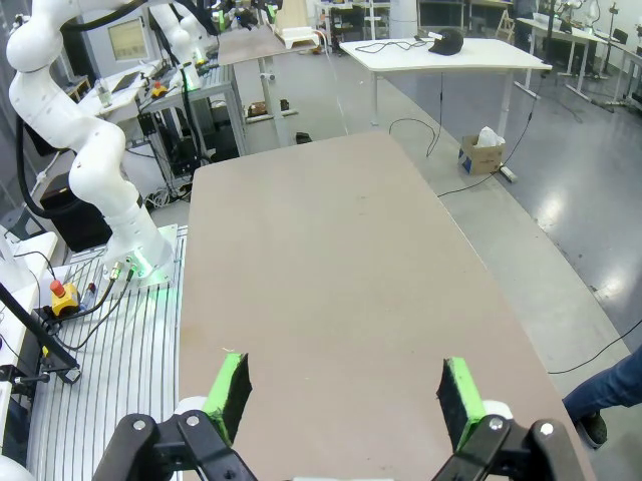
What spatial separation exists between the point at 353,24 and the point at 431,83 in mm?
1717

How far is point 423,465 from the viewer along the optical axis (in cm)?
43.3

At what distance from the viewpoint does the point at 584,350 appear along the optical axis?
4.474 ft

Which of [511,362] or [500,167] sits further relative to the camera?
[500,167]

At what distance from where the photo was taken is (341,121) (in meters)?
3.097

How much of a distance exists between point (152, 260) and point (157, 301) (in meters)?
0.125

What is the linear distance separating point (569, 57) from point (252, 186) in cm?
516.2

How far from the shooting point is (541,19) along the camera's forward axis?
2685mm

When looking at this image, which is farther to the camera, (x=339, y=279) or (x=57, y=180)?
(x=57, y=180)

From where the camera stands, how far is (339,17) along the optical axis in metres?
4.357

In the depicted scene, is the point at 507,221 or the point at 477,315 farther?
the point at 507,221

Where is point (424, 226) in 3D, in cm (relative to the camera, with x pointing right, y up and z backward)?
(22.3, 5.4, -75.9)

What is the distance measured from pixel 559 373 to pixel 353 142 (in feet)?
4.362

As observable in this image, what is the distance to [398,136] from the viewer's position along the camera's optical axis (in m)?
2.829

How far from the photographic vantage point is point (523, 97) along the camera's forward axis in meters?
3.302

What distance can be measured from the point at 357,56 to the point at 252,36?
45.44 inches

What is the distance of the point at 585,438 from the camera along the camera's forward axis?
106.3 centimetres

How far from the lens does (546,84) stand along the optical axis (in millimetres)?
3617

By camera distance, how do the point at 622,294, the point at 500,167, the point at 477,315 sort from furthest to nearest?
the point at 500,167 > the point at 622,294 > the point at 477,315

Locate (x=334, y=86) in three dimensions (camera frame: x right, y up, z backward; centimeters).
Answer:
(14.6, 184.2, -374.0)

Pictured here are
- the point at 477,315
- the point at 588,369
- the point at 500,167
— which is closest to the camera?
the point at 477,315

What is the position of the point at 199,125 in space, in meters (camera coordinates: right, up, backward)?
(-0.929, 0.961, -2.530)

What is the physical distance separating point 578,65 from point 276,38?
439.5 centimetres
